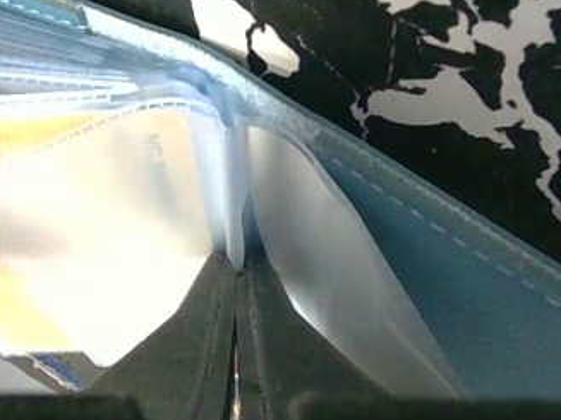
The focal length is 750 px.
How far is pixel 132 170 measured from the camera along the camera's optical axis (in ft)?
0.432

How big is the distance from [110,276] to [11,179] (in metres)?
0.032

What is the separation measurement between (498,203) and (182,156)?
52mm

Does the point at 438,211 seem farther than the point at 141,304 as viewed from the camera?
No

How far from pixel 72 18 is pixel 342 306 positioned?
62mm

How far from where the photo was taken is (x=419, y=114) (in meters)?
0.096

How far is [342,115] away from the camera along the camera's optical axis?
0.104 meters

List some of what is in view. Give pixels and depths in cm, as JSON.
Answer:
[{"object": "holder", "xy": [546, 328], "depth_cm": 10.8}]

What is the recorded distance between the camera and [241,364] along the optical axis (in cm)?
9.5

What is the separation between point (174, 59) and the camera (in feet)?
0.362

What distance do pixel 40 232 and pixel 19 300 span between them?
0.085 ft

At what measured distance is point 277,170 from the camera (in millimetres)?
114

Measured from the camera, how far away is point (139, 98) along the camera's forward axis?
0.385ft

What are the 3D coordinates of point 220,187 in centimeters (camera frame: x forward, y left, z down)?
(12.7, 1.0, -0.4)

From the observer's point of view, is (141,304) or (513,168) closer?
(513,168)

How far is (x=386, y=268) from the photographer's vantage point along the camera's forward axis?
4.46 inches

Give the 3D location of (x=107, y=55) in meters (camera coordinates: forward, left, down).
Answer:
(0.115, 0.027, -0.024)

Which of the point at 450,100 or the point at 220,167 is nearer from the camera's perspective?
the point at 450,100
